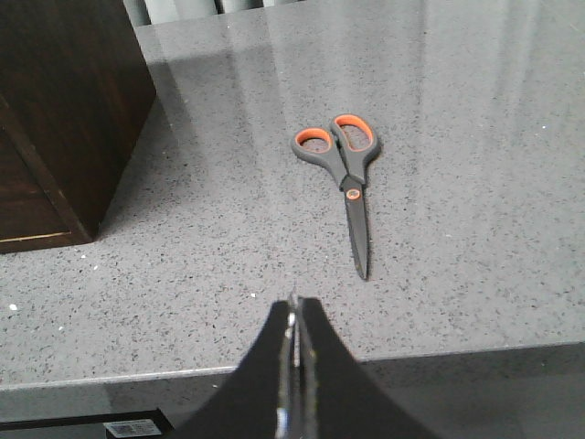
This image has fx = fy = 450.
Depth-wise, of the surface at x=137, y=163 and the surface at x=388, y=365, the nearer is the surface at x=388, y=365.
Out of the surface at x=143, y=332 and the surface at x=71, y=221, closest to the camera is the surface at x=143, y=332.
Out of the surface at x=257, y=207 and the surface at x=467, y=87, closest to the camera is the surface at x=257, y=207.
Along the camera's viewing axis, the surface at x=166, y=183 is 41.5 cm out.
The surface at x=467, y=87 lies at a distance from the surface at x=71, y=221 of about 39.5 cm.
